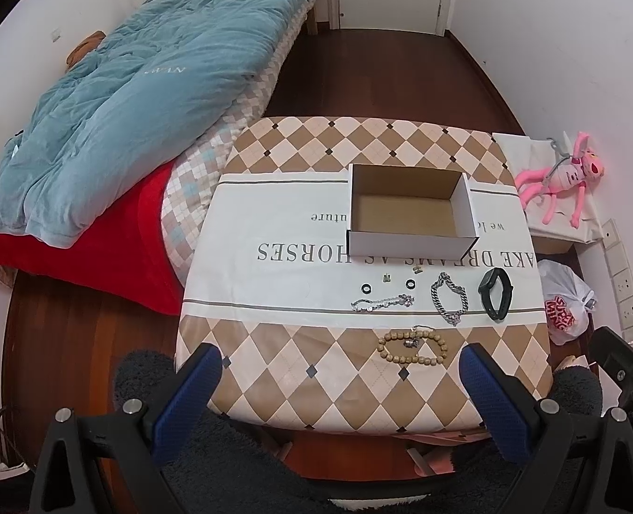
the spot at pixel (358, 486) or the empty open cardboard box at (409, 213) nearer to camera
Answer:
The spot at pixel (358, 486).
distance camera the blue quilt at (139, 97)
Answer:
0.411 m.
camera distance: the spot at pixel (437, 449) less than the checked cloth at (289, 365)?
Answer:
Nope.
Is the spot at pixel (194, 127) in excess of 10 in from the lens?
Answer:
Yep.
